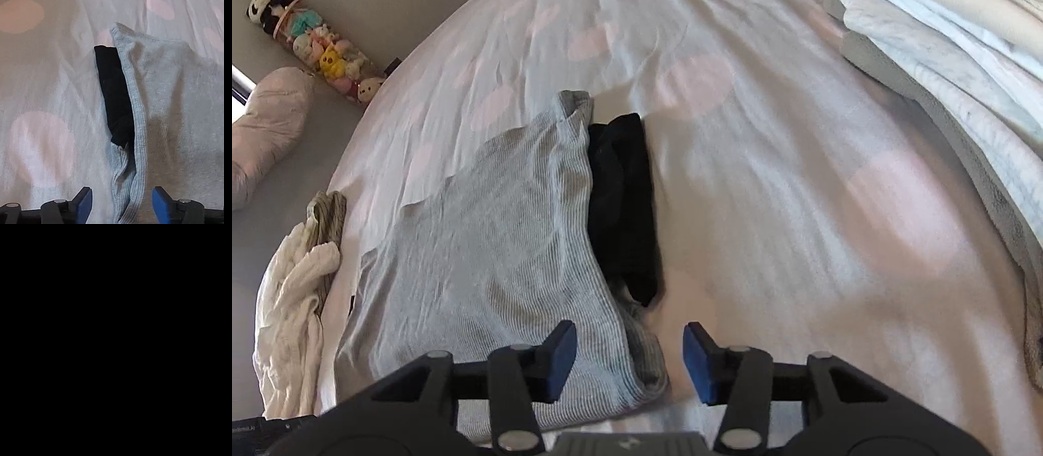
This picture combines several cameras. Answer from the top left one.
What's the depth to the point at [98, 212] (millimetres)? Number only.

181

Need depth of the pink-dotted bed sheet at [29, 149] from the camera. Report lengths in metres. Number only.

0.183

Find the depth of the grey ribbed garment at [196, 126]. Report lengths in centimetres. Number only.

27.1

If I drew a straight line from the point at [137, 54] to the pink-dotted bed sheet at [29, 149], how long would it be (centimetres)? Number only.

17.7

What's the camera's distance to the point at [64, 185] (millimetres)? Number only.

182

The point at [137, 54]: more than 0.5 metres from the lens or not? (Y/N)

N.

